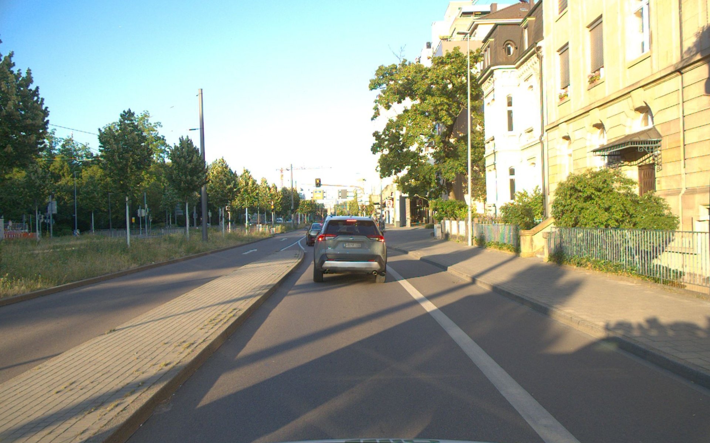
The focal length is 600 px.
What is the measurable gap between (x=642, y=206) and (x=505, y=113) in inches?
720

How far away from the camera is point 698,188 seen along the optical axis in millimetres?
16813

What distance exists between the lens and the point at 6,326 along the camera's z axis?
960 cm

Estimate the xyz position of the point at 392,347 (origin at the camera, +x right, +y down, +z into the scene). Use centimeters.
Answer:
(40, 154, 745)

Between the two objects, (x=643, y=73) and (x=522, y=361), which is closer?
(x=522, y=361)

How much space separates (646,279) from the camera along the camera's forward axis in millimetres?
12628

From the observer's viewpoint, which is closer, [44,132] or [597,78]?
[44,132]

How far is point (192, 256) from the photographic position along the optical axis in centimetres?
2651

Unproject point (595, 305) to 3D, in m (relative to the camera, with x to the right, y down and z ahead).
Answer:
(3.99, 1.43, 10.16)

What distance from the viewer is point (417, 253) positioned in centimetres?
2713

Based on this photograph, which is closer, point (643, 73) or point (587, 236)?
point (587, 236)

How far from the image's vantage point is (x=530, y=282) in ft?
45.7

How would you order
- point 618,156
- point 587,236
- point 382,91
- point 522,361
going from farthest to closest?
point 382,91, point 618,156, point 587,236, point 522,361

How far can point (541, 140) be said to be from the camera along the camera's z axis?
29777 mm

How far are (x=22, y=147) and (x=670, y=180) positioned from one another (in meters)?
18.5

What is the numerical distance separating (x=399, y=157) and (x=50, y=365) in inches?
1517

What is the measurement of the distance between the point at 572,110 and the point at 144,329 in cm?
2263

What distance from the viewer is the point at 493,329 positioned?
873 centimetres

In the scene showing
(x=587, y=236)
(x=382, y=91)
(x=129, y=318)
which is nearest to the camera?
(x=129, y=318)

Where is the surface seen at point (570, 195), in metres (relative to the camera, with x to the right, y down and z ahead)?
(5.81, -0.59, 16.52)

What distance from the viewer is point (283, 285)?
47.3 ft

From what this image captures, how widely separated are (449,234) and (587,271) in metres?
22.3

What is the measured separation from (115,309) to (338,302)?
4.22 m
